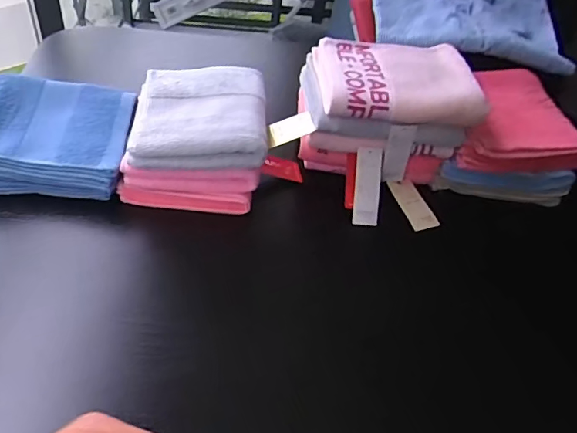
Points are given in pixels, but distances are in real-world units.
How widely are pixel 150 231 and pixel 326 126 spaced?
350mm

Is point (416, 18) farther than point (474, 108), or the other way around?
point (416, 18)

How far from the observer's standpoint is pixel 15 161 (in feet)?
1.744

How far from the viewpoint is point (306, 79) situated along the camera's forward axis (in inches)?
25.78

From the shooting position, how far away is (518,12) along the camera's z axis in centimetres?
81.0

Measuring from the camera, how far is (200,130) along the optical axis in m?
0.549

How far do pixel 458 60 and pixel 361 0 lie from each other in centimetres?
26.8

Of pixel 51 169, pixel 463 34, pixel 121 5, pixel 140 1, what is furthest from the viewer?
pixel 140 1

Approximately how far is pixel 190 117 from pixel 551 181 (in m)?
0.484

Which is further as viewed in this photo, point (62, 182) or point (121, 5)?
point (121, 5)

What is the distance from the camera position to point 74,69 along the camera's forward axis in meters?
1.316

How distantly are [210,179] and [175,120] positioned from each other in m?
0.087

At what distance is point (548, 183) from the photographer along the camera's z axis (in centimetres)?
67.9

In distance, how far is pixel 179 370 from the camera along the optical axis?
82.7 centimetres

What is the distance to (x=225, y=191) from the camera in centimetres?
57.8

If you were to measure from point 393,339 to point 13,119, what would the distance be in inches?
25.60

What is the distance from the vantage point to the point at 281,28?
2095mm

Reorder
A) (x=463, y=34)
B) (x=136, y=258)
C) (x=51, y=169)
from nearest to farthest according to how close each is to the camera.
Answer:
(x=51, y=169) < (x=463, y=34) < (x=136, y=258)

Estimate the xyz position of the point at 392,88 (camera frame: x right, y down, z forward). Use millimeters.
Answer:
(120, -150, 571)

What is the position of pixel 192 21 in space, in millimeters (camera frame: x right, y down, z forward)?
(-449, -909, 2166)

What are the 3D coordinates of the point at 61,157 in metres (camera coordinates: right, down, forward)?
(-0.275, -0.072, 0.547)

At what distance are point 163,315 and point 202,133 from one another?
395 mm

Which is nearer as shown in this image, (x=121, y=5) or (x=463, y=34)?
(x=463, y=34)
